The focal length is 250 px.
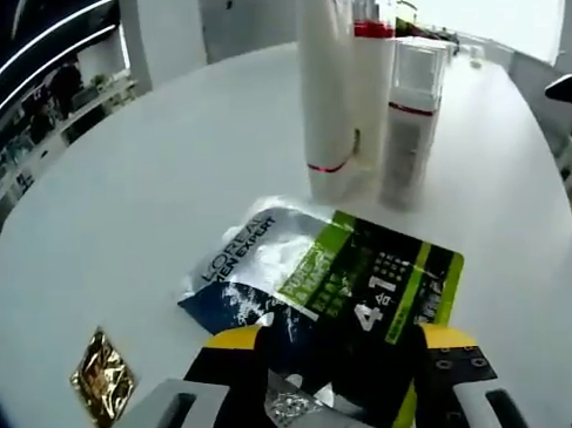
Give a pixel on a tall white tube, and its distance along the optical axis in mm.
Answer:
[325,62], 114 mm

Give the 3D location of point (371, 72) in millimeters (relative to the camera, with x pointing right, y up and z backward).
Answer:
(54, 98, -142)

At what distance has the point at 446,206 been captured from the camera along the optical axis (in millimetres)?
168

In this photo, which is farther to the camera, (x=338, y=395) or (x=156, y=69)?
(x=156, y=69)

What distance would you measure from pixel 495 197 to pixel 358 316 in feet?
0.563

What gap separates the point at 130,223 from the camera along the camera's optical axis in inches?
8.52

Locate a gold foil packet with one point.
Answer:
(103, 375)

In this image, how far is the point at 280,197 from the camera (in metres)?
0.203

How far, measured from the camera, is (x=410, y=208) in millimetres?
173

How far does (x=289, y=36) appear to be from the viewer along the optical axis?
2.160m

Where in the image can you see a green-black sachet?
[384, 285]

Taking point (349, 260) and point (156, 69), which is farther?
point (156, 69)

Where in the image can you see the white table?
(109, 203)

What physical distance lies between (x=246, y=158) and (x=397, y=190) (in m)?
0.161

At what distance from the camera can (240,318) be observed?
131 millimetres

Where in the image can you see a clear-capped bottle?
(415, 109)

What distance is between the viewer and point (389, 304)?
0.400 ft

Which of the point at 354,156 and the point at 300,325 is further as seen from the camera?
the point at 354,156

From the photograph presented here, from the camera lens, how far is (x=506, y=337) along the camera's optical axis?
8.8 centimetres

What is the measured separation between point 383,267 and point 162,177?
251 mm

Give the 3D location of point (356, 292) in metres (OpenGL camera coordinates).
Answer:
(0.039, -0.045, -0.131)

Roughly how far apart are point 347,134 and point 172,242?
0.156 meters

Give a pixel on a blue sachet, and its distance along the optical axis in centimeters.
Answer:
(242,267), 15.5 centimeters
